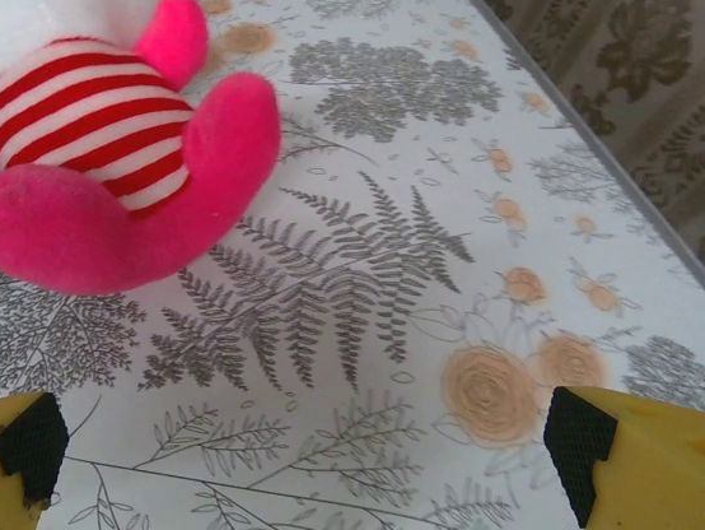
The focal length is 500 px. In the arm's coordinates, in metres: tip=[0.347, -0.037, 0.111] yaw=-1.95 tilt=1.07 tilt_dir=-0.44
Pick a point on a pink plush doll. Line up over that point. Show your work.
Pink plush doll: at (83, 135)
Where the gripper would land: (277, 490)
Gap right in the image ≈ -0.073 m
Gap up in the image ≈ 0.100 m
Image right, in the arm's axes = (cos(yaw), sin(yaw)) = (cos(-1.95), sin(-1.95)) = (-0.370, -0.929)
Image up, in the arm's axes = (-sin(yaw), cos(yaw)) = (0.929, -0.370)
Move = gap right · image right + gap up · image up = -0.073 · (-0.370, -0.929) + 0.100 · (0.929, -0.370) = (0.120, 0.031) m
Target = tip + move = (0.347, -0.037) + (0.120, 0.031) = (0.467, -0.006) m
Distance to move = √(0.120² + 0.031²) = 0.124 m
Lined up before moving (within 0.02 m)? 0.124 ≥ 0.02, so no
